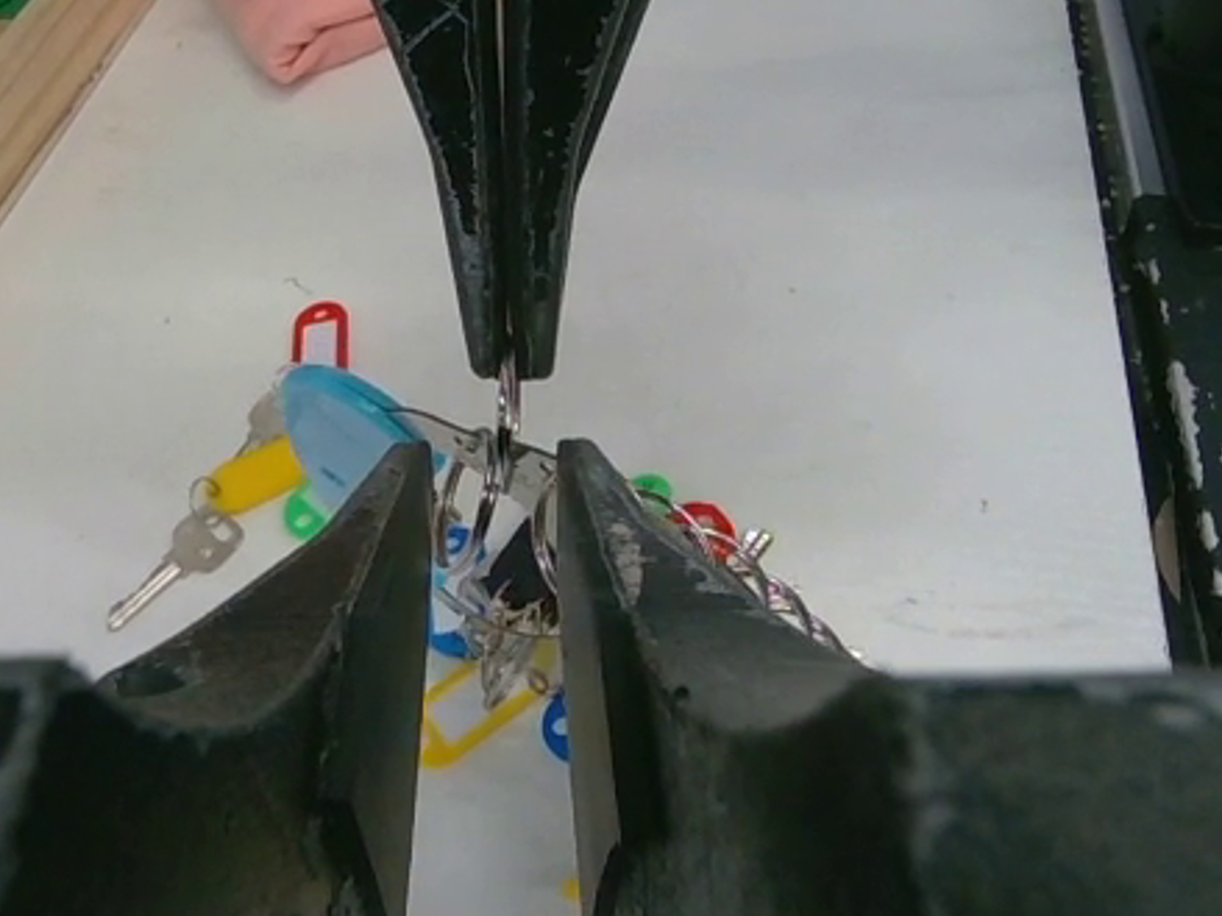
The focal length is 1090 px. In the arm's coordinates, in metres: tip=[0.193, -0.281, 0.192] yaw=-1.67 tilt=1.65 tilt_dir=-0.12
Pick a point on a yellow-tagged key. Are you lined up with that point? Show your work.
Yellow-tagged key: pixel (263, 474)
Going straight down, the gripper lands at: (666, 872)
Offset right in the image ~ -0.126 m
Offset up in the image ~ 0.139 m
Image right, in the arm's axes = (cos(yaw), sin(yaw)) = (cos(-1.67), sin(-1.67)) = (-0.099, -0.995)
Image up, in the arm's axes = (-sin(yaw), cos(yaw)) = (0.995, -0.099)
Move = offset right * image right + offset up * image up = -0.126 * (-0.099, -0.995) + 0.139 * (0.995, -0.099) = (0.151, 0.112) m
New position = tip + move = (0.193, -0.281) + (0.151, 0.112) = (0.344, -0.169) m
Length of the move = sqrt(0.151**2 + 0.112**2) = 0.188 m
Lined up (within 0.02 m)? 0.188 >= 0.02, so no
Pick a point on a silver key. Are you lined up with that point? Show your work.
Silver key: pixel (207, 533)
Going straight down, the gripper lands at: (666, 872)
Offset right in the image ~ -0.146 m
Offset up in the image ~ 0.119 m
Image right, in the arm's axes = (cos(yaw), sin(yaw)) = (cos(-1.67), sin(-1.67)) = (-0.099, -0.995)
Image up, in the arm's axes = (-sin(yaw), cos(yaw)) = (0.995, -0.099)
Move = offset right * image right + offset up * image up = -0.146 * (-0.099, -0.995) + 0.119 * (0.995, -0.099) = (0.133, 0.133) m
New position = tip + move = (0.193, -0.281) + (0.133, 0.133) = (0.326, -0.148) m
Length of the move = sqrt(0.133**2 + 0.133**2) = 0.188 m
Lined up (within 0.02 m)? 0.188 >= 0.02, so no
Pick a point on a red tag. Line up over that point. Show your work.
Red tag: pixel (318, 329)
Going straight down, the gripper lands at: (666, 872)
Offset right in the image ~ -0.114 m
Offset up in the image ~ 0.209 m
Image right, in the arm's axes = (cos(yaw), sin(yaw)) = (cos(-1.67), sin(-1.67)) = (-0.099, -0.995)
Image up, in the arm's axes = (-sin(yaw), cos(yaw)) = (0.995, -0.099)
Move = offset right * image right + offset up * image up = -0.114 * (-0.099, -0.995) + 0.209 * (0.995, -0.099) = (0.219, 0.093) m
New position = tip + move = (0.193, -0.281) + (0.219, 0.093) = (0.412, -0.188) m
Length of the move = sqrt(0.219**2 + 0.093**2) = 0.238 m
Already lined up (within 0.02 m)? 0.238 >= 0.02, so no
